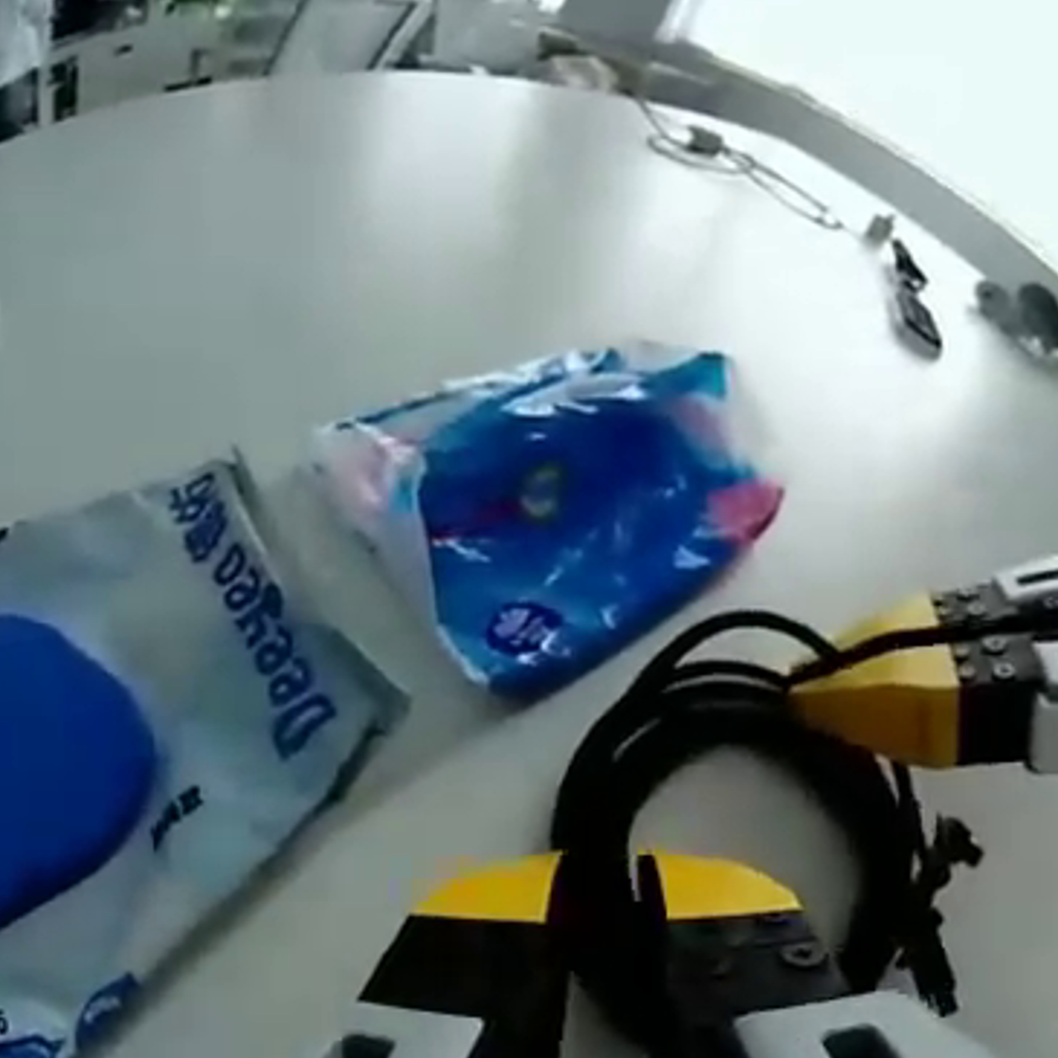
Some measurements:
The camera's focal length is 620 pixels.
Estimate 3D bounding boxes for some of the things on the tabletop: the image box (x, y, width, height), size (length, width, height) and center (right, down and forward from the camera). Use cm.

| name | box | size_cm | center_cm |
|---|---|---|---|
| blue plastic package | [316, 345, 467, 354] | [13.5, 9.3, 4.6] | [1.7, -1.9, 18.0] |

